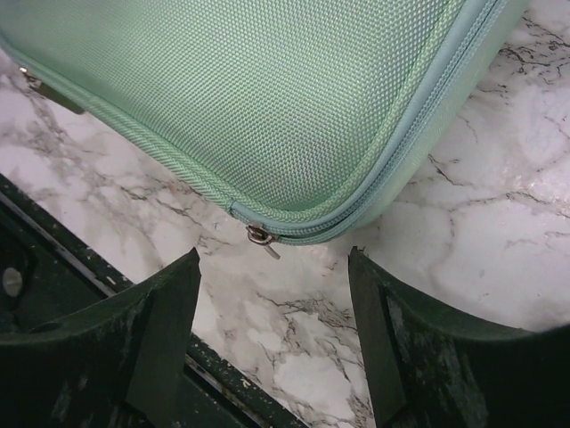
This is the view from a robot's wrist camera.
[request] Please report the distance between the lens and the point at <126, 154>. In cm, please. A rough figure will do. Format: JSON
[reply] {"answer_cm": 29}
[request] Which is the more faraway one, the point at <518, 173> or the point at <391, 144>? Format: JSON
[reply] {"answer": "point at <518, 173>"}
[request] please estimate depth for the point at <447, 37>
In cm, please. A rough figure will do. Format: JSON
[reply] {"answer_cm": 11}
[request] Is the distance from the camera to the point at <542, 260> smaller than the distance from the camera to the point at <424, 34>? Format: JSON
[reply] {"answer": false}
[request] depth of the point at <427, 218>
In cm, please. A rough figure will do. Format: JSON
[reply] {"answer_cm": 20}
